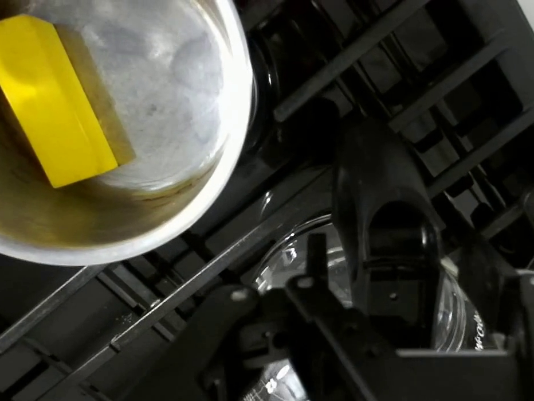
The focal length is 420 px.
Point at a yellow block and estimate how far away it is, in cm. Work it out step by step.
Pixel: (47, 103)
Edges: (14, 113), (80, 81)
Span in pixels = √((80 − 14)² + (113 − 81)²) = 73 px
Real span ≈ 3.7 cm
Distance from the camera = focal length × real span / span in pixels = 420 × 3.7 / 73 = 21.3 cm
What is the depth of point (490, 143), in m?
0.27
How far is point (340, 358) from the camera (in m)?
0.09
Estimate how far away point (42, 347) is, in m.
0.33
